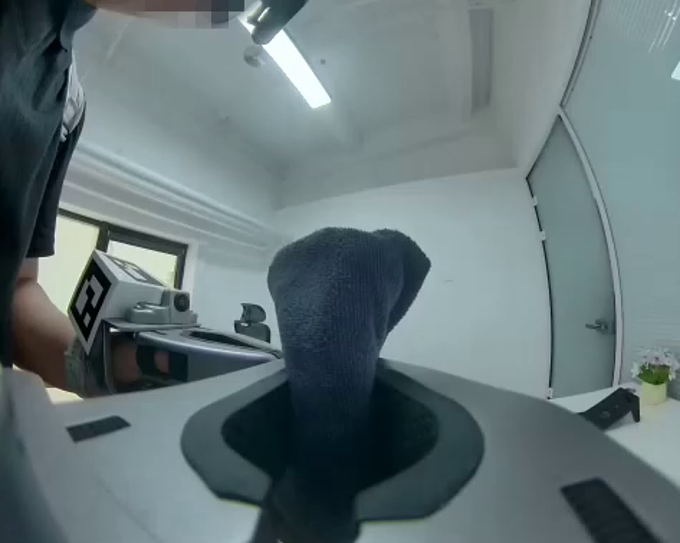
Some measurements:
**Question:** Range to point 206,112?
**Answer:** roughly 6 ft

**Question:** Am I right that point 505,82 is closer to the camera than the cloth @ 340,356, or not? Answer yes or no.
**Answer:** no

**Question:** Please tell me the depth of point 216,140 as seen from the camera.
**Answer:** roughly 7 ft

**Question:** Less than 4 ft from the camera: is that where point 483,335 is? Answer yes or no.
**Answer:** no

**Question:** whether point 288,144 is farther from the viewer than point 437,331
Answer yes or no.
**Answer:** yes

**Question:** If you measured straight from the cloth @ 340,356 to point 483,335 with a ruler, what would you get?
**Answer:** roughly 7 ft

